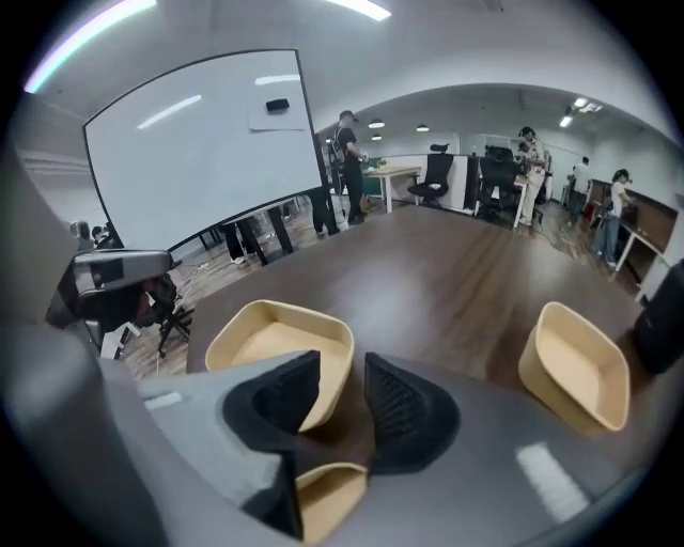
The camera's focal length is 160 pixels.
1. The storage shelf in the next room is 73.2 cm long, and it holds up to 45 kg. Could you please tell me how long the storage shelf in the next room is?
73.2 cm
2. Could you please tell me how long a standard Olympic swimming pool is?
50 metres
3. Checking: how far is the counter @ column 460, row 278 from my camera right now (millimeters)?
~242 mm
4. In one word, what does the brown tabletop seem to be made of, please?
Wood
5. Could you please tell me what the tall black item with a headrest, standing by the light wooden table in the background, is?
An office chair
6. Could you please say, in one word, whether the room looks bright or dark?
Bright
7. Can you measure the counter @ column 460, row 278 to the surface at column 463, row 310 (millimeters)?
~73 mm
